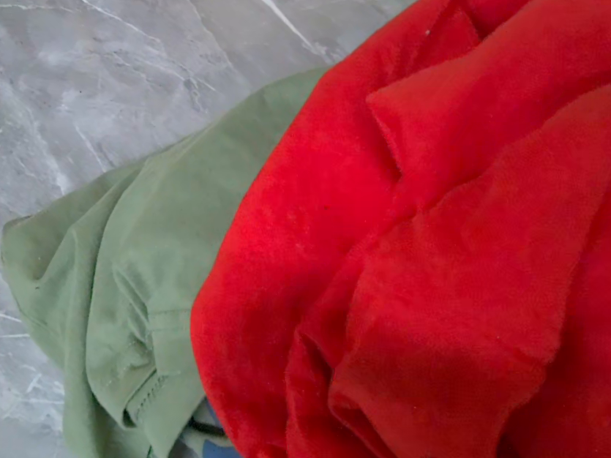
### More than 29 cm between the camera and the surface at x=261, y=402? (yes/no)
No

### Give an estimate of the distance between the surface at x=493, y=437 and the surface at x=209, y=73. Measure in cm. Roughly is fine.
30

### What's the distance between the surface at x=605, y=145 and the surface at x=261, y=402? Measure in cm. Roughly is fine.
12

### Which is more close to camera, the surface at x=268, y=111 or the surface at x=209, y=73?
surface at x=268, y=111

